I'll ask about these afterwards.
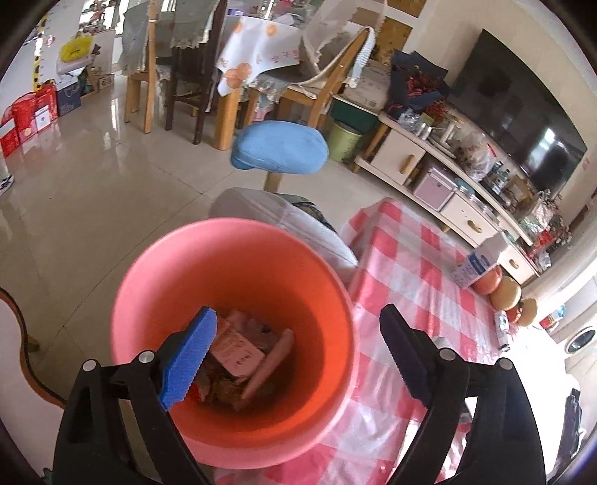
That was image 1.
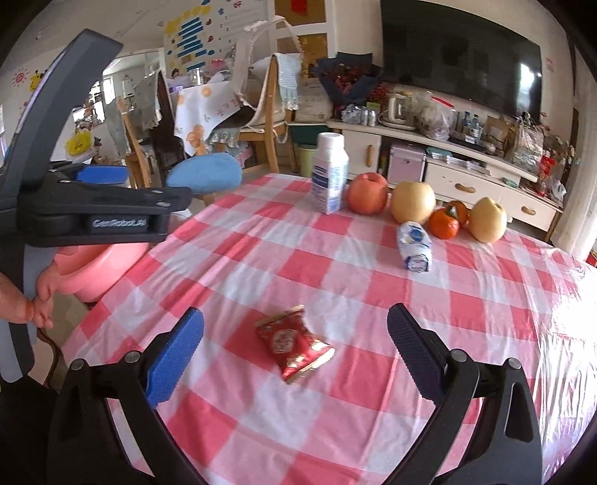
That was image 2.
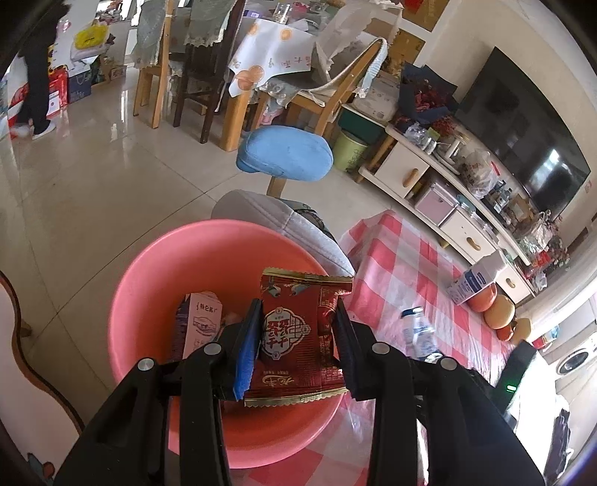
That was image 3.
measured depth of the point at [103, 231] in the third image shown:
25 inches.
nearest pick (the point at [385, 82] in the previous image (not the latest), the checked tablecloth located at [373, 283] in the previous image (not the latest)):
The checked tablecloth located at [373, 283] in the previous image (not the latest).
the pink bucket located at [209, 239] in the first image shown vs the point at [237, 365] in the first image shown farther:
The point at [237, 365] in the first image shown.
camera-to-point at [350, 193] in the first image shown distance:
50 inches.
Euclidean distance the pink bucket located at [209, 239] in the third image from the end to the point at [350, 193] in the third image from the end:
46 inches.
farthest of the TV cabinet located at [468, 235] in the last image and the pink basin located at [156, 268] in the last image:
The TV cabinet.
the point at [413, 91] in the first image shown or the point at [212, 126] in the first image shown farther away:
The point at [212, 126] in the first image shown.
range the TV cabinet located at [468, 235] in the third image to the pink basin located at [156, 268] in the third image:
64 inches.
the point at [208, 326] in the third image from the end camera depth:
4 inches.
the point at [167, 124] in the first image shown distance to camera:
45 inches.
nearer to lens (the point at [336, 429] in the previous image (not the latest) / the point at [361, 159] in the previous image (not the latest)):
The point at [336, 429] in the previous image (not the latest).
